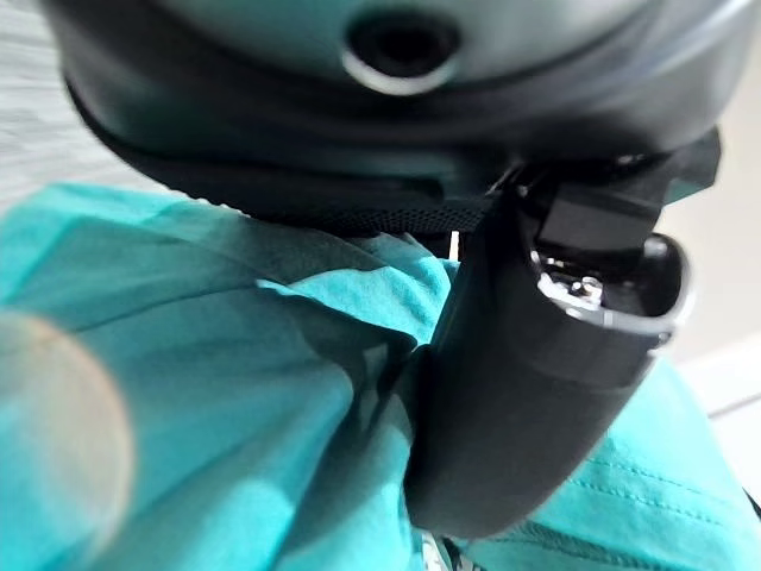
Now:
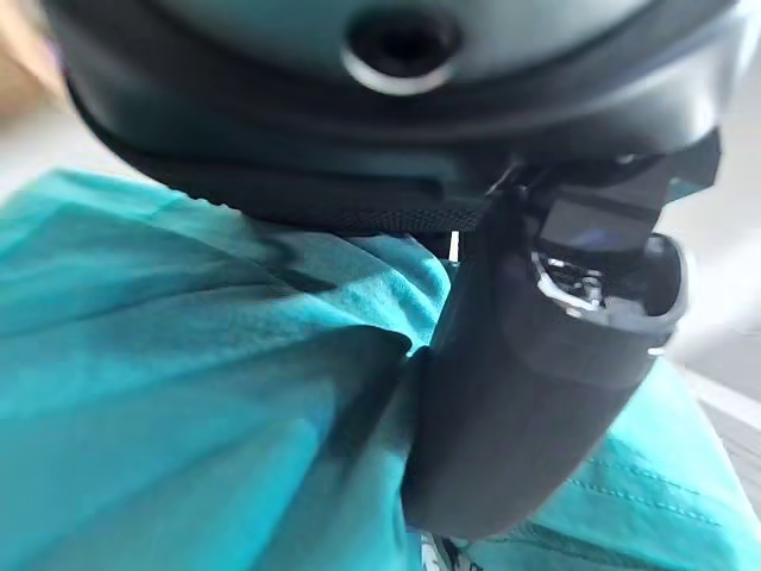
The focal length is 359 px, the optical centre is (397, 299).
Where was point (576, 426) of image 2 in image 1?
on the gripper
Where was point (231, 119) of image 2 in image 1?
on the gripper
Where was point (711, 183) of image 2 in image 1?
on the gripper
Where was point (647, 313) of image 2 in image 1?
on the gripper
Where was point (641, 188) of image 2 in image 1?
on the gripper
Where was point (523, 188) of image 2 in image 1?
on the gripper
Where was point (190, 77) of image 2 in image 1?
on the gripper
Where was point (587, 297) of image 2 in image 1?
on the gripper
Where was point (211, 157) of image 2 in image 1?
on the gripper
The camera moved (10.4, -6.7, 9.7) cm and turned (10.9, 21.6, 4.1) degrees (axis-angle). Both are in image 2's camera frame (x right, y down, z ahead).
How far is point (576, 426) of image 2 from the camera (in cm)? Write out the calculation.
Match in image 1: it moves with the camera, so can't triangulate
Depth by eye ≈ 6.0 cm
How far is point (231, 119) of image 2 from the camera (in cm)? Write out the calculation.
Match in image 1: it moves with the camera, so can't triangulate
Depth by eye ≈ 4.8 cm
